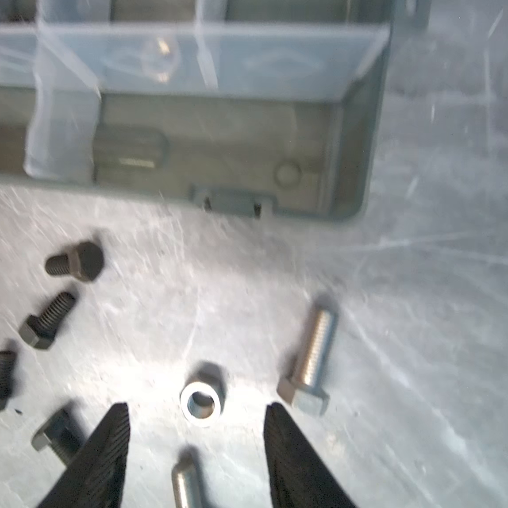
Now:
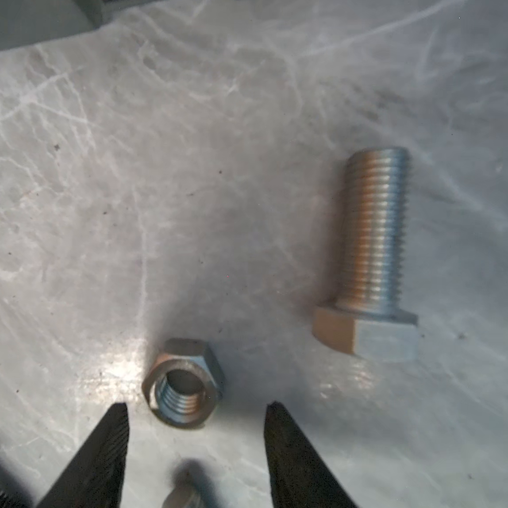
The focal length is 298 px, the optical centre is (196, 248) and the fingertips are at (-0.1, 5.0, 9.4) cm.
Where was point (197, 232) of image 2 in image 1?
[227, 318]
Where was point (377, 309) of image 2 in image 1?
[308, 387]
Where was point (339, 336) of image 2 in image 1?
[287, 395]
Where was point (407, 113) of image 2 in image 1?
[346, 291]
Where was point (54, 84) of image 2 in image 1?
[170, 222]
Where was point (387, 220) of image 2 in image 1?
[321, 344]
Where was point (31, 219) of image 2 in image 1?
[138, 284]
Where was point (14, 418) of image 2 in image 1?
[94, 393]
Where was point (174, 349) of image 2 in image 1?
[200, 379]
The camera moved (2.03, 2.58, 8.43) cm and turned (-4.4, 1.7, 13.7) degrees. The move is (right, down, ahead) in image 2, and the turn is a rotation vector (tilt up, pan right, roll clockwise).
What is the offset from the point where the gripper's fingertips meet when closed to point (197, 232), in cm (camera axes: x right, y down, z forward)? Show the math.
In image 1: (227, 318)
Lens distortion: small, but non-square pixels can throw off triangulation
Depth ≈ 9.8 cm
Right of the camera = (x − centre x) × depth / focal length = (197 − 196) × 9.8 / 298 = 0.0 cm
Down from the camera = (y − centre y) × depth / focal length = (232 − 248) × 9.8 / 298 = -0.5 cm
Offset = (right, down, depth) − fingertips = (0.0, -0.5, 9.8) − (-0.1, 5.0, 9.4) = (0.1, -5.5, 0.4) cm
Would closing now pinch that exact spot? no
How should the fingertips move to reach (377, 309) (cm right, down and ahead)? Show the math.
In image 1: (308, 387)
Lens distortion: small
Without the rotation = (308, 387) rotated by (4.4, -1.7, -13.7) degrees = (321, 331)
Parallax in x = 321 − 377 = -56 px
Pixels from centre = 321 − 196 = 125 px
Depth = (focal length × move right − pixels from centre × move ahead) / parallax = (298 × 2.03 − 125 × 8.43) / (-56) = (604.94 − 1053.75) / (-56) = -448.81 / (-56) = 8.0 cm
Right of the camera = (x − centre x) × depth / focal length = (377 − 196) × 8.0 / 298 = 4.9 cm
Down from the camera = (y − centre y) × depth / focal length = (309 − 248) × 8.0 / 298 = 1.6 cm
Offset = (right, down, depth) − fingertips = (4.9, 1.6, 8.0) − (-0.1, 5.0, 9.4) = (5.0, -3.4, -1.4) cm
Would closing now pinch that exact spot? no
